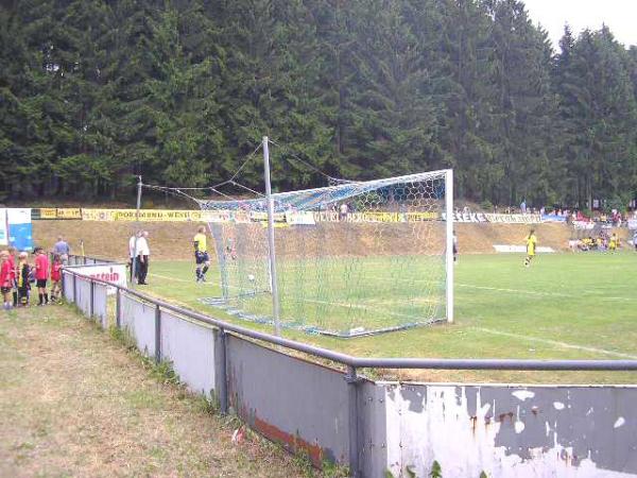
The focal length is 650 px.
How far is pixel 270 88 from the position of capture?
180 ft

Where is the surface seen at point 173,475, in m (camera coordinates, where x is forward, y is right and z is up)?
(5.25, -1.17, -1.92)

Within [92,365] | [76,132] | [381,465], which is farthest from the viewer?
[76,132]

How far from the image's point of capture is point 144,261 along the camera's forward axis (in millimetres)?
21328

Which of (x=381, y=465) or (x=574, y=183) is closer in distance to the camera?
(x=381, y=465)

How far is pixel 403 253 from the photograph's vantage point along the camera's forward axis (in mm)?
20125

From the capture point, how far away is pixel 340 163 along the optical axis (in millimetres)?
58562

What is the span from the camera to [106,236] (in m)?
38.7

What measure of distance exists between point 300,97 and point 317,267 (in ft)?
138

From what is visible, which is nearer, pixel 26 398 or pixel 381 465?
pixel 381 465

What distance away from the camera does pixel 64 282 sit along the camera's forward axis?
17.5 meters

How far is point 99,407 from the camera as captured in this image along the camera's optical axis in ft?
23.6

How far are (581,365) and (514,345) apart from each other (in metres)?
6.59

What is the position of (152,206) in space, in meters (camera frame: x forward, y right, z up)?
(50.06, -12.84, 2.50)

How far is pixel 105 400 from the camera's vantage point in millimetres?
7449

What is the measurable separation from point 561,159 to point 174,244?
51.4 metres

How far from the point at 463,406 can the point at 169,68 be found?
49059 millimetres

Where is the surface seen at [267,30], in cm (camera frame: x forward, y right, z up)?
(5572, -443, 1794)

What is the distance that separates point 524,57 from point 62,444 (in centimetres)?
7607

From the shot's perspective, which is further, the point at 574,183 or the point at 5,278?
the point at 574,183

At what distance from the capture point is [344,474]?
4590 millimetres

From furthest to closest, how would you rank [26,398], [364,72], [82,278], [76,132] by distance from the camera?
[364,72] → [76,132] → [82,278] → [26,398]

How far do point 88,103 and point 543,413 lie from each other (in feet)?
157
